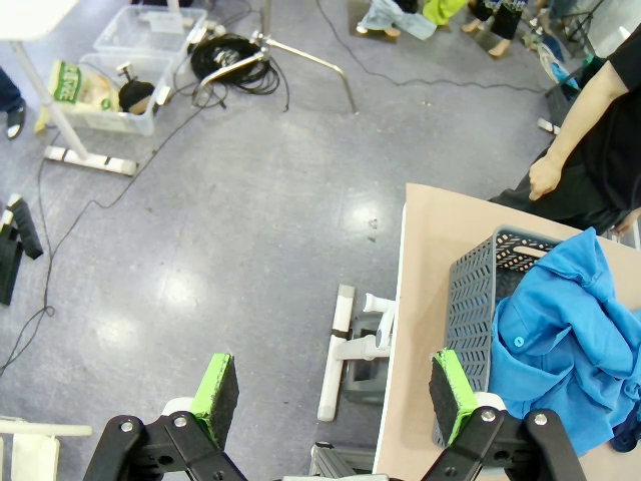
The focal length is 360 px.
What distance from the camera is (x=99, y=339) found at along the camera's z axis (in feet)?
3.801

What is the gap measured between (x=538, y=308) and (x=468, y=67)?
2.022 metres

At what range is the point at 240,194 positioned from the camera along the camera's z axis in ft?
4.658

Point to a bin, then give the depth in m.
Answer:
(131,81), 1.415 m

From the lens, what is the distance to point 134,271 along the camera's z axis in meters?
1.260

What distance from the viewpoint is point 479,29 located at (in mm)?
2052

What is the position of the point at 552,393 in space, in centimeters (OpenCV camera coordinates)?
(28.9, 19.2, 36.3)

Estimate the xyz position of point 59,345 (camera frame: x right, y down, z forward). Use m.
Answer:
(-1.022, 0.410, 1.115)

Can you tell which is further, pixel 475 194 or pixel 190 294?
pixel 475 194

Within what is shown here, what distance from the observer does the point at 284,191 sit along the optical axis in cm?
145.5

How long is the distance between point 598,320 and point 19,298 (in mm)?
1781

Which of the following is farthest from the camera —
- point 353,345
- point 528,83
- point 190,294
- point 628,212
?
point 528,83

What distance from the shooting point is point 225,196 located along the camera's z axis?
1.408m

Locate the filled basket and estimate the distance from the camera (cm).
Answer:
(476, 302), 41.5 cm

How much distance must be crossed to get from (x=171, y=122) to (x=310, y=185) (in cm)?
69.4

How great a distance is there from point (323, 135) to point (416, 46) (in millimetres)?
926

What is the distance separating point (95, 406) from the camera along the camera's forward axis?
1.078m

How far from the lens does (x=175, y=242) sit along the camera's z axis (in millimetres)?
1321

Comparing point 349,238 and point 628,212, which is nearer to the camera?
point 628,212
